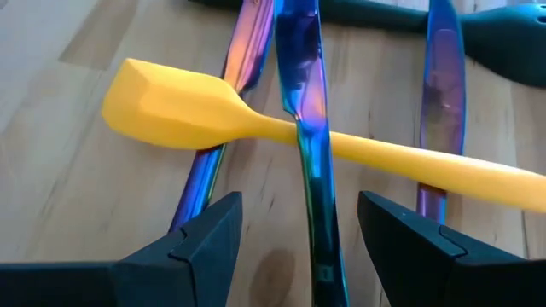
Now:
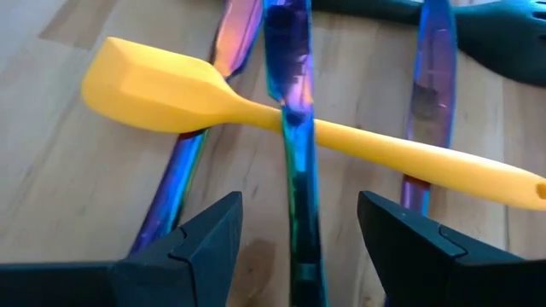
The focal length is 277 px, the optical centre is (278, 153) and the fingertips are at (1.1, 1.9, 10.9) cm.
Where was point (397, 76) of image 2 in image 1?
[407, 86]
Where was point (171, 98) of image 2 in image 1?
[188, 116]
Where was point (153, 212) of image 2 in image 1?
[175, 226]
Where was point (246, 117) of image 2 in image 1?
[261, 131]
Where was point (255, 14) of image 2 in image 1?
[265, 28]
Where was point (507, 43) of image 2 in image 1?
[514, 48]
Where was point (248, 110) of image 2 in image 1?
[263, 124]
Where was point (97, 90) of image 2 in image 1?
[117, 111]
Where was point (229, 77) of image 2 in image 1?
[243, 92]
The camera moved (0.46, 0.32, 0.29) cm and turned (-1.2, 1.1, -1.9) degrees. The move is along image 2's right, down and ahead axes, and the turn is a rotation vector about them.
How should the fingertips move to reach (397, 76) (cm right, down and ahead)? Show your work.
Same point in image 1: (407, 86)
Lens distortion: small
Corrected for the turn = (407, 86) rotated by (1.2, -1.1, 1.9) degrees = (403, 85)
Disparity in y = 85 − 76 = 9 px, too small to triangulate
Depth ≈ 15.3 cm
Right of the camera = (x − centre x) × depth / focal length = (397 − 278) × 15.3 / 277 = 6.6 cm
Down from the camera = (y − centre y) × depth / focal length = (76 − 153) × 15.3 / 277 = -4.3 cm
From the fingertips = (right, down, depth) − fingertips = (6.6, -4.3, 15.3) − (1.1, 1.9, 10.9) = (5.5, -6.2, 4.4) cm
Between the fingers? no
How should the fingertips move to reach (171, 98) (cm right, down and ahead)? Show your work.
Same point in image 1: (188, 116)
Lens distortion: small, but the parallax is too slight for a reliable depth
Depth ≈ 11.5 cm
Right of the camera = (x − centre x) × depth / focal length = (171 − 278) × 11.5 / 277 = -4.4 cm
Down from the camera = (y − centre y) × depth / focal length = (98 − 153) × 11.5 / 277 = -2.3 cm
From the fingertips = (right, down, depth) − fingertips = (-4.4, -2.3, 11.5) − (1.1, 1.9, 10.9) = (-5.5, -4.2, 0.6) cm
Between the fingers? no
